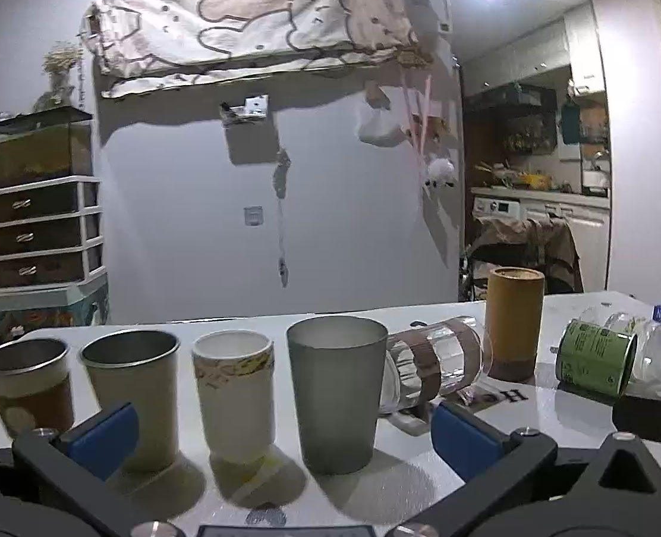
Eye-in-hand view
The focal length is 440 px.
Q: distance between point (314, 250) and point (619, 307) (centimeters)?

85.3 cm

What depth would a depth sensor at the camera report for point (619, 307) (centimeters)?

71.5 cm

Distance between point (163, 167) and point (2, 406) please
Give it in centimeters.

104.1 cm

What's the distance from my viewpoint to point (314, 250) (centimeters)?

130.8 cm

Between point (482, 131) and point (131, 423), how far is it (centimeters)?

375.7 cm

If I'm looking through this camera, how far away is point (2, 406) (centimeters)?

25.8 cm

